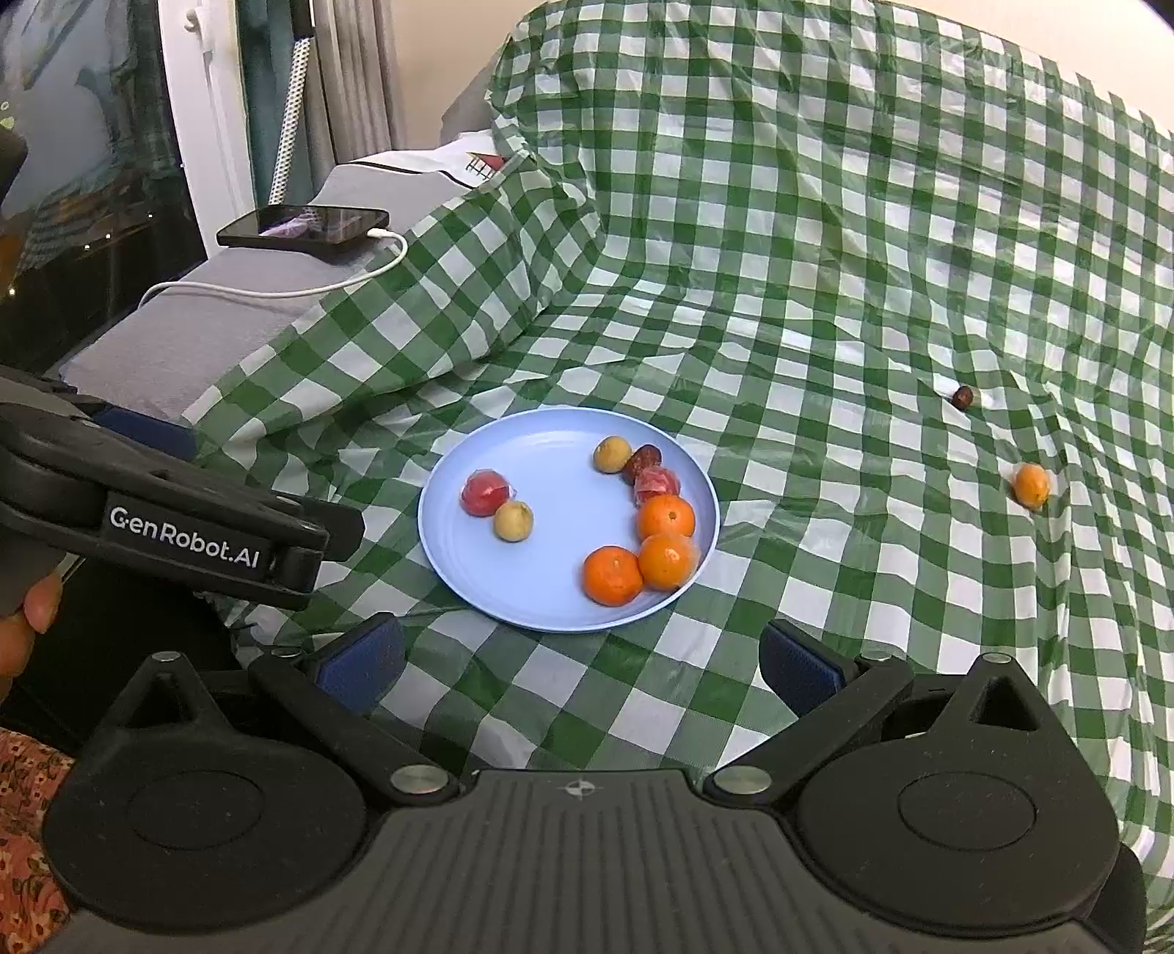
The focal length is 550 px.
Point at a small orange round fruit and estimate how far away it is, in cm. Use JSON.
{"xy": [613, 581], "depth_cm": 31.7}
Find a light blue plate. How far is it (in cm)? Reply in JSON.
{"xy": [523, 584], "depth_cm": 34.0}
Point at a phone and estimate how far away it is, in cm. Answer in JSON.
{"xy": [315, 230], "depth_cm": 37.7}
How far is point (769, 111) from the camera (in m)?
0.519
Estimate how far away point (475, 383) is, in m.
0.492
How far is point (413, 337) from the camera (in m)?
0.420
